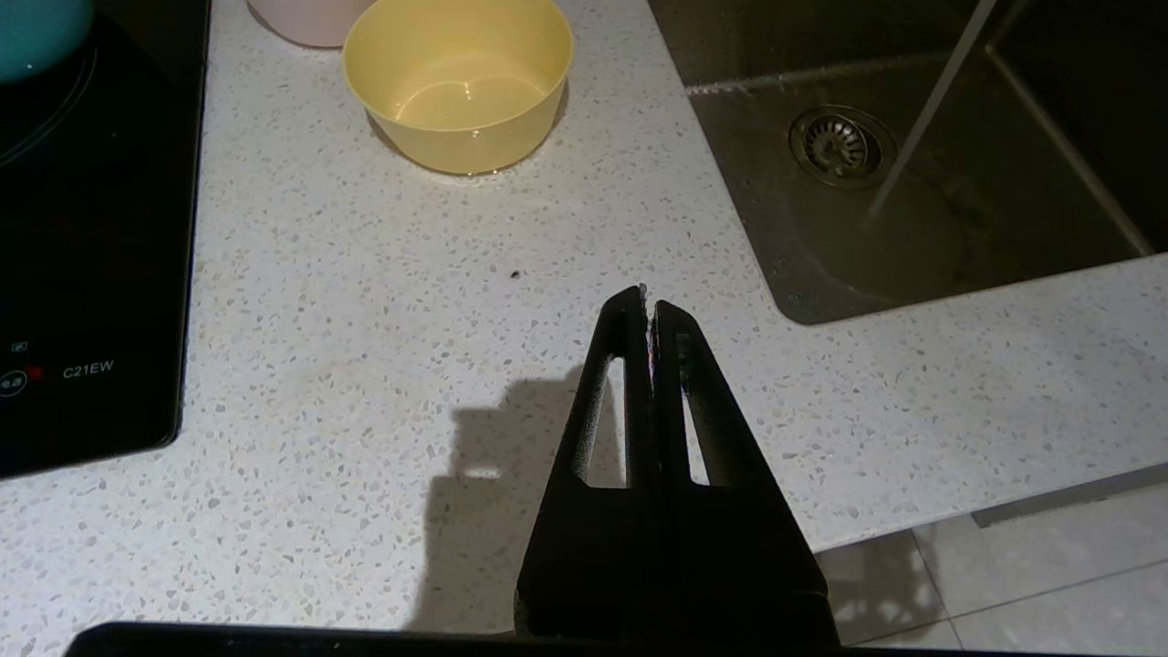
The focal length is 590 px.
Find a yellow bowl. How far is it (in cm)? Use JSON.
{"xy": [458, 83], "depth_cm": 35.3}
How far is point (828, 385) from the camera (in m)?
0.272
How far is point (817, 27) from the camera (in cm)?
63.4
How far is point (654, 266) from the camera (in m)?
0.301
